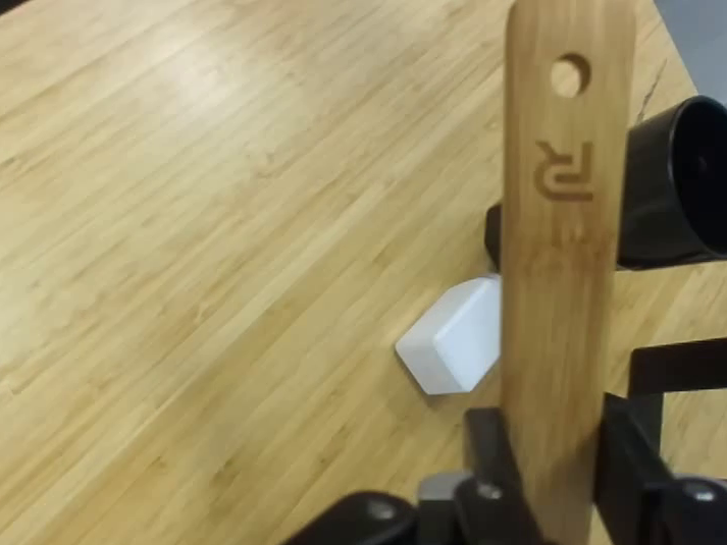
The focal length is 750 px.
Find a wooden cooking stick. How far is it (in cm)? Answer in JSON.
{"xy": [564, 130], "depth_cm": 14.0}
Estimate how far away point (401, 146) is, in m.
0.404
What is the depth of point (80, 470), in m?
0.292
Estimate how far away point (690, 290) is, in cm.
58.6
